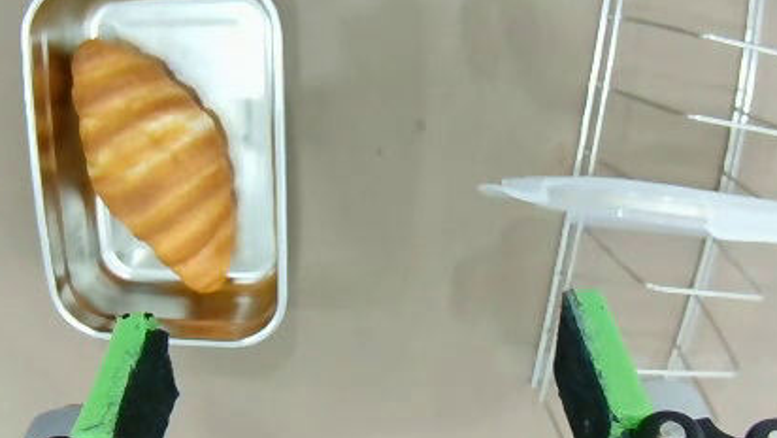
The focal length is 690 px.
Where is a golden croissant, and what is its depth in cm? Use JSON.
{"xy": [155, 150], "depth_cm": 32.7}
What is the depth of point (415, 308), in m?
0.39
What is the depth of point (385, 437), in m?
0.42
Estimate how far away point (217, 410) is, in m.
0.41
